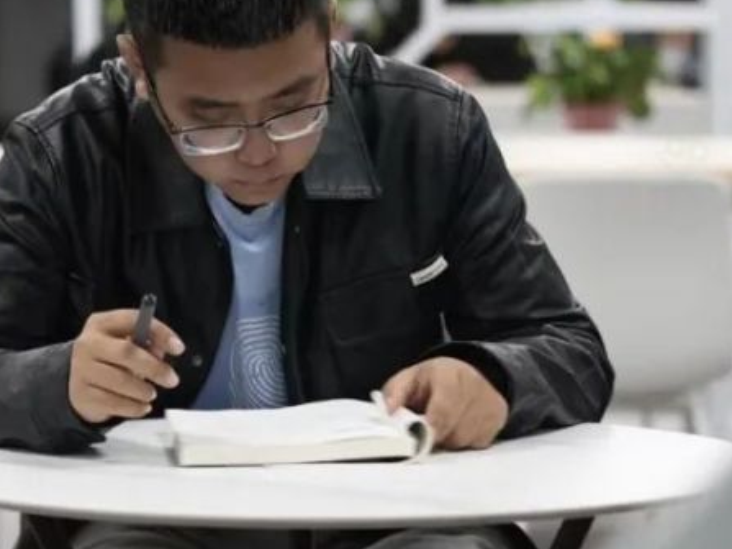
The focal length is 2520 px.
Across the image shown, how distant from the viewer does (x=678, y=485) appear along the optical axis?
182 cm

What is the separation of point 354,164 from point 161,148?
0.54 ft

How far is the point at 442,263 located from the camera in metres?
2.19

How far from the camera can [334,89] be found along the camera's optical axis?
2.18m

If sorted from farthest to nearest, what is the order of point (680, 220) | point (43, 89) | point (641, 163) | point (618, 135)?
point (43, 89) > point (618, 135) > point (641, 163) > point (680, 220)

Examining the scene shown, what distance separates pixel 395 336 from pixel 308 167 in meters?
0.17

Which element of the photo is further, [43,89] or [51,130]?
[43,89]

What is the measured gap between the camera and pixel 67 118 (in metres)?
2.17

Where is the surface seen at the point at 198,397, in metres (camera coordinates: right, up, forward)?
(-0.14, -0.11, 2.18)

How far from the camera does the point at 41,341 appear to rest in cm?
216

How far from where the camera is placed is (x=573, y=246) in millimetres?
3665

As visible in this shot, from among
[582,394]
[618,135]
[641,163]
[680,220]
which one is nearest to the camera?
[582,394]

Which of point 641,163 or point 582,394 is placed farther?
point 641,163

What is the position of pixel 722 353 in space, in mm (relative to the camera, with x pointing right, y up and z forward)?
(529, -117, 3769)

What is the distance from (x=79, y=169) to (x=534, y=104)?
11.7 ft

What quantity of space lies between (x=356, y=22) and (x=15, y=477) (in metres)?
4.89

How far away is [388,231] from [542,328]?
0.16 m

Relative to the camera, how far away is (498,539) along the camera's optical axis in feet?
7.20

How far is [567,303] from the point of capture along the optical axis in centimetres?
221

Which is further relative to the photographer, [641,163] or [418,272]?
[641,163]

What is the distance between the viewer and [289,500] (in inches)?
70.5

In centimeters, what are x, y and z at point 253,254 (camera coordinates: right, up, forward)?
(-10, 2, 216)

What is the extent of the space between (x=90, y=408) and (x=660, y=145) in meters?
3.06
